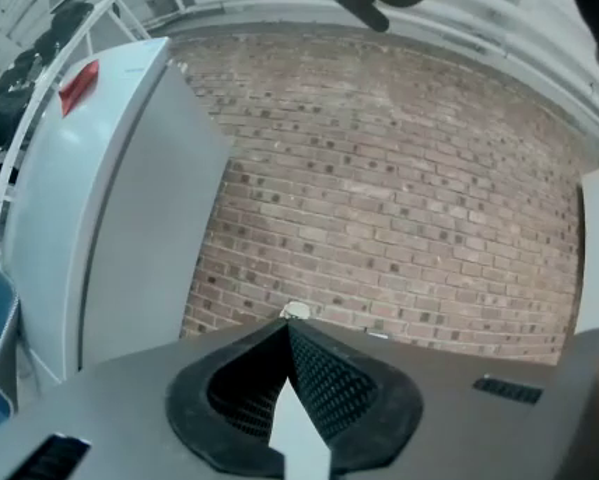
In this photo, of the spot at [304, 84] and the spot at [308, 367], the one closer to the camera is the spot at [308, 367].
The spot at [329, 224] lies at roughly 84.3 centimetres from the camera.
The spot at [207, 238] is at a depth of 87.1 centimetres.
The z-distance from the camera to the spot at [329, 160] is 86.0 centimetres.
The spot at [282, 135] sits 88.3 centimetres from the camera.
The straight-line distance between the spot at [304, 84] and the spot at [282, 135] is 31.9 centimetres.
